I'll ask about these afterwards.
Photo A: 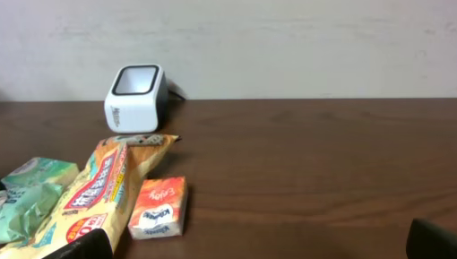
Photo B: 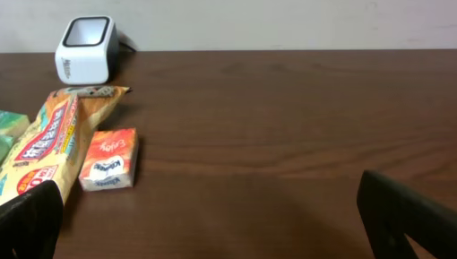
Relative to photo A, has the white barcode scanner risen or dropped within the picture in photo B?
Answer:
risen
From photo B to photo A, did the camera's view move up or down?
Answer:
up
